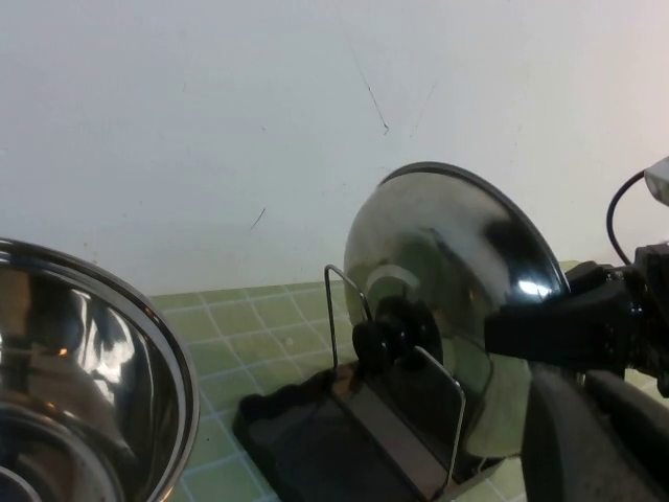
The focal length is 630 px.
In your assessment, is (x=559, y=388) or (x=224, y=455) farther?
(x=224, y=455)

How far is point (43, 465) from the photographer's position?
42.3 cm

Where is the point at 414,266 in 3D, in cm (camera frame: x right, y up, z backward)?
(5.7, -0.5, -42.9)

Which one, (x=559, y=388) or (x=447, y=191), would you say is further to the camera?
(x=447, y=191)

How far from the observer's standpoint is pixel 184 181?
1.770ft

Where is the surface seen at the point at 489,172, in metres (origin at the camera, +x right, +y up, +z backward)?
(0.184, 0.101, -0.732)

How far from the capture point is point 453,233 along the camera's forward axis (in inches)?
15.56

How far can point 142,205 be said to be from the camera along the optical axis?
21.03 inches

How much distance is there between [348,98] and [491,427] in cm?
31.2

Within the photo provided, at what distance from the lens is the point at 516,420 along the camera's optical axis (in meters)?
0.392

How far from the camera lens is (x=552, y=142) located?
752 millimetres

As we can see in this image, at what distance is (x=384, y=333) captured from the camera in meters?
0.429

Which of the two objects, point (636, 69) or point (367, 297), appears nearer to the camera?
point (367, 297)

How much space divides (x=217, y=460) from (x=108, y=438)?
3.74 inches

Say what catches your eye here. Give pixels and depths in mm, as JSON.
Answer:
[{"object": "lid", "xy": [460, 252], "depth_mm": 391}, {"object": "rack", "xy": [303, 446], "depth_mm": 520}]

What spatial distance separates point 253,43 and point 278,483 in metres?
0.339

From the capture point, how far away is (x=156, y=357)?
385 mm

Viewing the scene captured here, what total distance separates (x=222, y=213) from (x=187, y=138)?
87 millimetres
